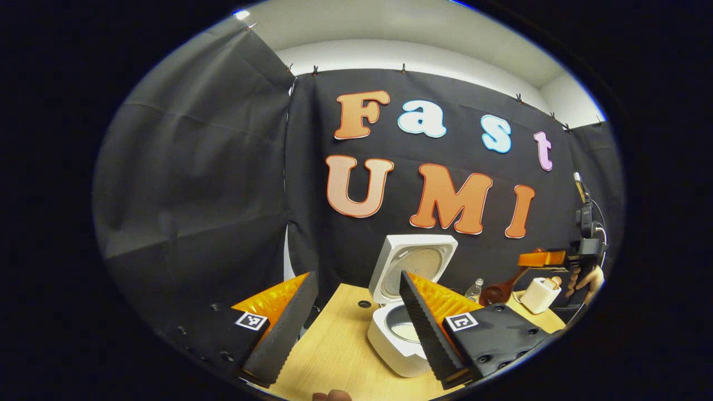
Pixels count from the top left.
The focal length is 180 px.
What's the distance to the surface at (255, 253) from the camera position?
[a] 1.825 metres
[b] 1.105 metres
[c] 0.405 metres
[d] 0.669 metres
d

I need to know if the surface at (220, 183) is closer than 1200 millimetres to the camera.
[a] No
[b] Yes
b

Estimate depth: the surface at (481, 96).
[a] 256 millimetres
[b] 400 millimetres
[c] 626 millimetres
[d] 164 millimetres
c

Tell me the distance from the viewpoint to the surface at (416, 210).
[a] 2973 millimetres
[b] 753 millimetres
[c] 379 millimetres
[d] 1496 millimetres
b

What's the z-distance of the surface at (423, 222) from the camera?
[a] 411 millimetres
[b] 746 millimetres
b

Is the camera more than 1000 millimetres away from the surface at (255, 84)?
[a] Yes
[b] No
b

